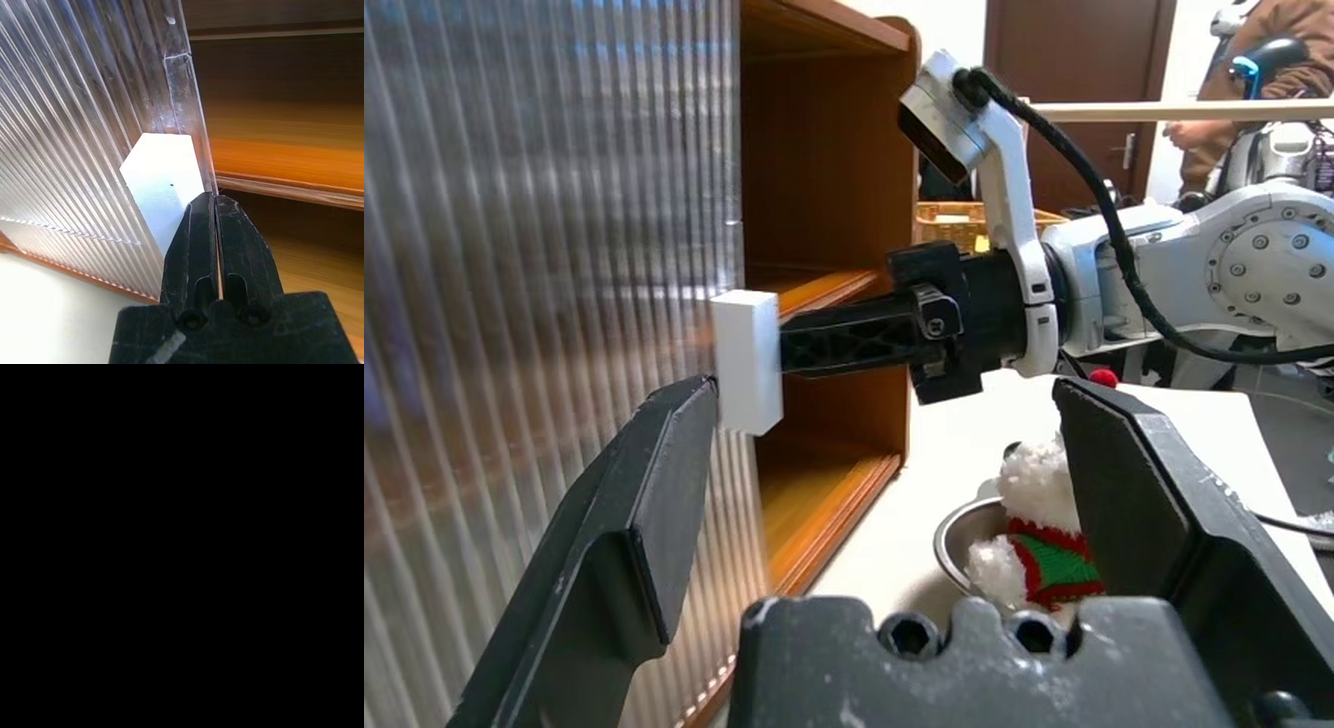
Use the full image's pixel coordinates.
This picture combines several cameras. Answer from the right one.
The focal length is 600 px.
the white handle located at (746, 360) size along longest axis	2.1 inches
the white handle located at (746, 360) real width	0.9 inches
